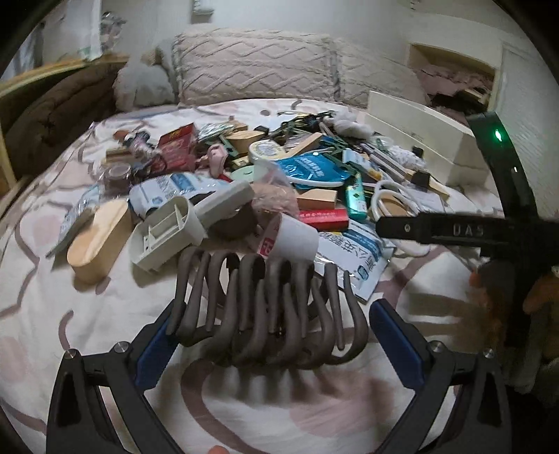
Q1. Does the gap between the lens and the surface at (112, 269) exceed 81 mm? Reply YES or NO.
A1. YES.

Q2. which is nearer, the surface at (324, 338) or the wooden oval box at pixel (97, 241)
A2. The surface at (324, 338).

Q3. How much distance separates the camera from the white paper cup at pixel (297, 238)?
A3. 130 mm.

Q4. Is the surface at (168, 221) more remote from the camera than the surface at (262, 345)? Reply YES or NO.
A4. YES.

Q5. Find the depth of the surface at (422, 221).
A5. 118 mm.

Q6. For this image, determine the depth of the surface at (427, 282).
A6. 151 mm.

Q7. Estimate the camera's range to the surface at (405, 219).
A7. 135 mm.

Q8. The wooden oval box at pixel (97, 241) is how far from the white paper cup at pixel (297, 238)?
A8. 156 mm.

